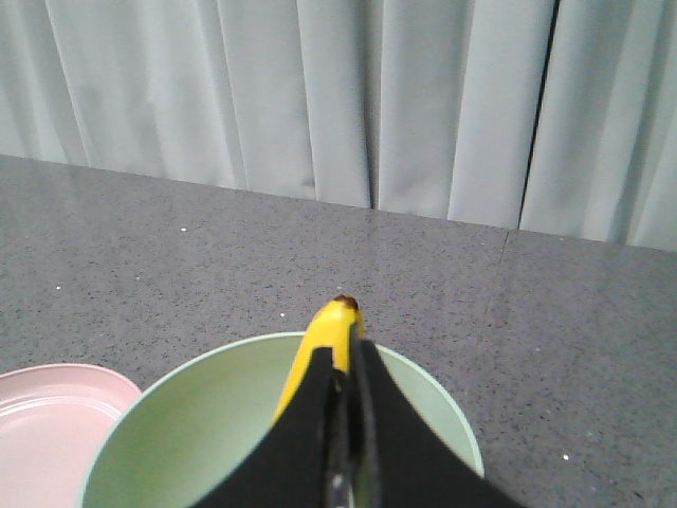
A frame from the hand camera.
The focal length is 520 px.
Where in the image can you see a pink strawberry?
not in frame
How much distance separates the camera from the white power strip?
not found
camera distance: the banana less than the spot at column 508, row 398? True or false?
true
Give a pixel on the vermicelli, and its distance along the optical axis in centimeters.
vermicelli not found
